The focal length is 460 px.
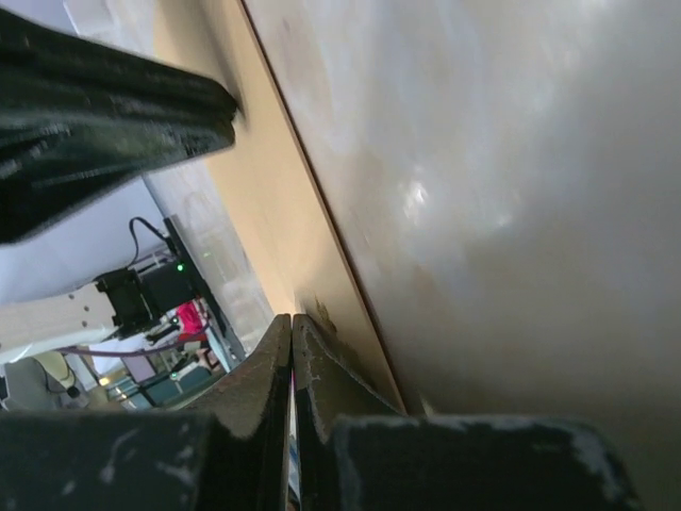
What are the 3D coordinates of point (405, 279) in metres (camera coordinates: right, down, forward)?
(0.011, 0.004, 0.077)

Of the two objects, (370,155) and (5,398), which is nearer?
(370,155)

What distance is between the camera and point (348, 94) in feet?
0.219

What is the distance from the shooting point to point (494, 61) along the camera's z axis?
0.042m

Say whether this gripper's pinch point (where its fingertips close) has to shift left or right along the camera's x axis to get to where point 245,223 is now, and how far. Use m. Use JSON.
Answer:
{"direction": "left", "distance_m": 0.021}

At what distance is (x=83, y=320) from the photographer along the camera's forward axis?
1.685 ft

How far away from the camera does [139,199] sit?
34.09 inches

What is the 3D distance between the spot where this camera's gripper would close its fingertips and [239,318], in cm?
23.8

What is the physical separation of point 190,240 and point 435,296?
0.471 m

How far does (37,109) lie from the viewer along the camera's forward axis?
8.7 centimetres

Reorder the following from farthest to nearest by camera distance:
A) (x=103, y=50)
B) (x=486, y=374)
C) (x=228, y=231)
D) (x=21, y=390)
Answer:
(x=21, y=390) → (x=228, y=231) → (x=103, y=50) → (x=486, y=374)

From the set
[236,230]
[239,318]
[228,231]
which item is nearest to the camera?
[236,230]

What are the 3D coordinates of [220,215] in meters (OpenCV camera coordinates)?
(-0.061, -0.020, 0.231)

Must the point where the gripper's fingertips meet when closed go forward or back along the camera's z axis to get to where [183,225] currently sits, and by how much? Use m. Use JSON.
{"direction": "forward", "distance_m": 0.348}

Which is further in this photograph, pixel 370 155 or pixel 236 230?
pixel 236 230

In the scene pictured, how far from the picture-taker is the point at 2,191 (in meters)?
0.116

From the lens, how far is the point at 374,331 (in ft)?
0.328

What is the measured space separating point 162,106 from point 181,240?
0.556m

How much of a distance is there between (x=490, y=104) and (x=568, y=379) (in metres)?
0.031

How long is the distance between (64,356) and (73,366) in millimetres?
34

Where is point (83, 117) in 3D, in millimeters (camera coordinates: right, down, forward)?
(-53, -28, 91)

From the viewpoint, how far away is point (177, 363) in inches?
142.07

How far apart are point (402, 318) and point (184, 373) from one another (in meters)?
3.819

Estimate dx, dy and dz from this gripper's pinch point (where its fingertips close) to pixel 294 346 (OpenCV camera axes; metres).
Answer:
(0.003, 0.001, -0.033)

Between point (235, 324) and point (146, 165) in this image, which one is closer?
point (146, 165)

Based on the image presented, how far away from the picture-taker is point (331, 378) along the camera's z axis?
0.091 metres

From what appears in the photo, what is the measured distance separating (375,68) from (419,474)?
47 mm
